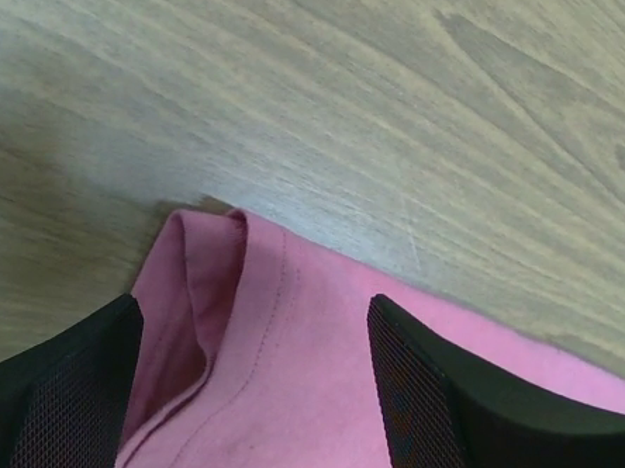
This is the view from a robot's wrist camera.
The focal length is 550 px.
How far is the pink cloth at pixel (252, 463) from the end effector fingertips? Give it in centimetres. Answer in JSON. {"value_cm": 7.8}
